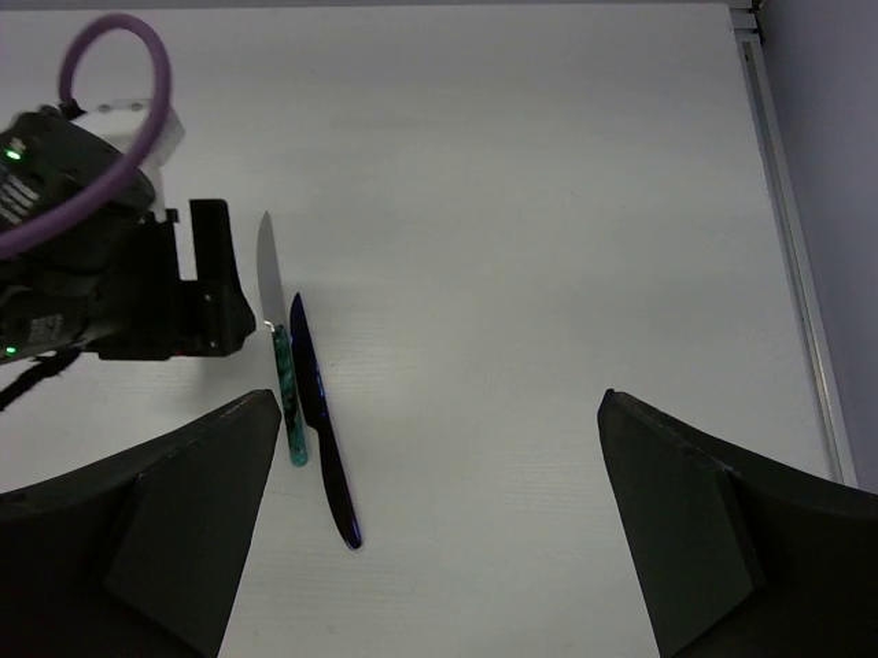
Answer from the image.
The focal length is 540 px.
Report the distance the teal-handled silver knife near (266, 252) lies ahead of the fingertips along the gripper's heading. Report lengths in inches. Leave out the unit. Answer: 11.2
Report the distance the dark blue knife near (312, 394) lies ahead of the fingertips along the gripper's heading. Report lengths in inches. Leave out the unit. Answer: 6.4
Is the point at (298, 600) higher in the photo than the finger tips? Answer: no
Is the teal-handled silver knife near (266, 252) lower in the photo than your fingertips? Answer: no
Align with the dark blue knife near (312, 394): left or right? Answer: left
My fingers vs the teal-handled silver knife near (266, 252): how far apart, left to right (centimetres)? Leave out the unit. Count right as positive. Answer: -15.2
